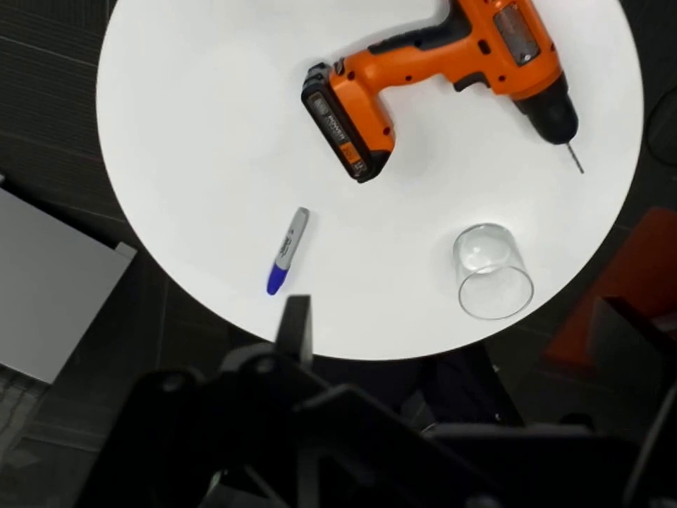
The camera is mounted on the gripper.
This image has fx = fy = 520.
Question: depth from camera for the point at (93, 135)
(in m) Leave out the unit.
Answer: 1.373

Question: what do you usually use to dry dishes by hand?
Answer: a dish towel

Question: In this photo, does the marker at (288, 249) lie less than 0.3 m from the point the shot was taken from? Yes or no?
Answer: no

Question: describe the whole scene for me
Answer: A round white table is seen from above with an orange and black cordless drill, a grey marker with a blue cap, and a clear glass on it. Dark, blurry gripper parts fill the bottom of the view. The floor around the table is dark, with a flat grey surface at the left and something reddish-orange at the right.

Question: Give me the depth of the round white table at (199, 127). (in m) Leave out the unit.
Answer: 0.579

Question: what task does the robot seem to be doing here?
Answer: It looks like the gripper is over a tabletop, possibly about to pick up one of the objects on it.

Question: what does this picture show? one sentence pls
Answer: A top-down view of a round white table holding a cordless drill, a marker and a clear glass, with dark gripper parts in the foreground.

